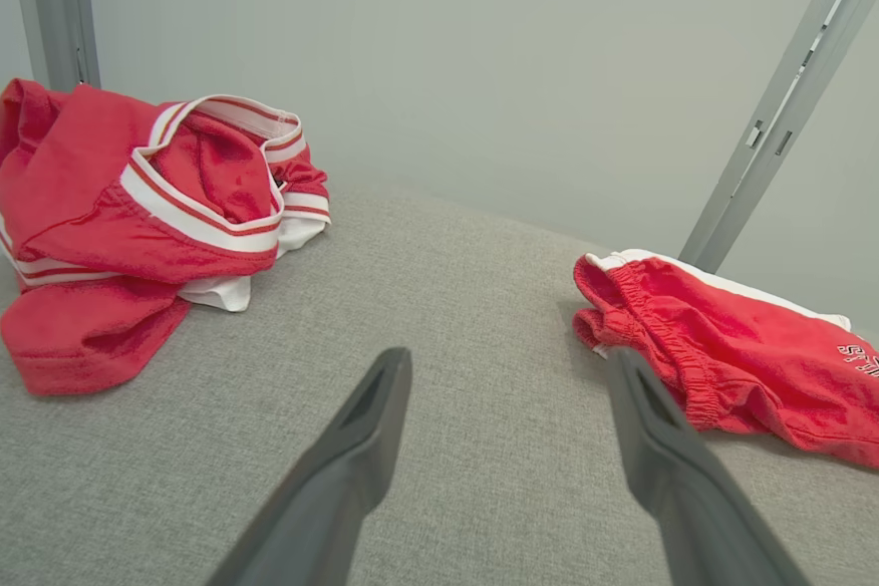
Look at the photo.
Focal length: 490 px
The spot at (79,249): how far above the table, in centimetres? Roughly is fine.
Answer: 4
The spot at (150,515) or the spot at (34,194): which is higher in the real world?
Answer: spot at (34,194)
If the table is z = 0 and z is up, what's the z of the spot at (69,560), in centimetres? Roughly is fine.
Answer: 0
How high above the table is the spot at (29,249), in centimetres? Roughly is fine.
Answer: 4
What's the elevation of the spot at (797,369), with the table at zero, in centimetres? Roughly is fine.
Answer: 4
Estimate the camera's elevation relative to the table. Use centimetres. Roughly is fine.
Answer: 20
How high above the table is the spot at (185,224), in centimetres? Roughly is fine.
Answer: 4
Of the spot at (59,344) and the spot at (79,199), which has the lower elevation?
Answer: spot at (59,344)
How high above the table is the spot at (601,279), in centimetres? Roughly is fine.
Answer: 3
